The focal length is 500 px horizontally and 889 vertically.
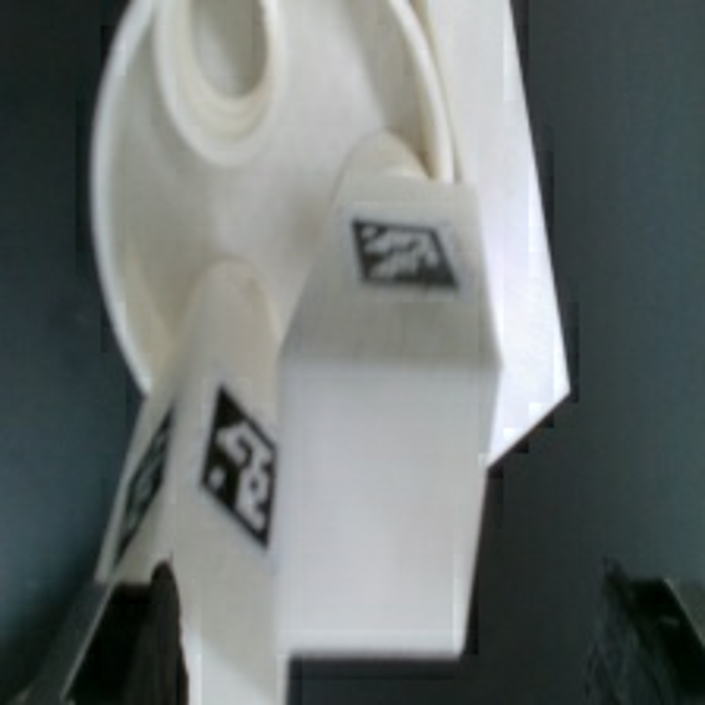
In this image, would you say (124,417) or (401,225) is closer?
(401,225)

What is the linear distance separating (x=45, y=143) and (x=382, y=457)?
0.432 feet

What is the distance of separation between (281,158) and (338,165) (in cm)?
1.8

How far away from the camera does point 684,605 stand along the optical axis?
0.242ft

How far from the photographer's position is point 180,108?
5.09 inches

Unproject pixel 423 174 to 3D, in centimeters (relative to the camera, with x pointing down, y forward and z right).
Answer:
(-3.0, 15.3, 2.0)

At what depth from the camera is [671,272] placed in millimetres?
205

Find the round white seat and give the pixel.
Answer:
(221,174)

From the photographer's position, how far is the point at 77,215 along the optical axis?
16.1cm

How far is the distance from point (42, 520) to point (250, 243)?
0.349 feet

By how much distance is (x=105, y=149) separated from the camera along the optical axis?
5.16 inches

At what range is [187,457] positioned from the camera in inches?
4.47

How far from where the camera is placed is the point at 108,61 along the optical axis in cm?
14.9

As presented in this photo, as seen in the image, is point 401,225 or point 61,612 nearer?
point 401,225

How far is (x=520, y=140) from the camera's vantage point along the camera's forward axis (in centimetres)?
14.5

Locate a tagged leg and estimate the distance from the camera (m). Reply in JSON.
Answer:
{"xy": [363, 442], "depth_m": 0.079}

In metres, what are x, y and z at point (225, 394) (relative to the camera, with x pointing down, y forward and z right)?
(0.007, 0.128, -0.034)

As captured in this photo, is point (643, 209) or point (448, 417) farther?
point (643, 209)

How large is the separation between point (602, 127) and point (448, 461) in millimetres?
135
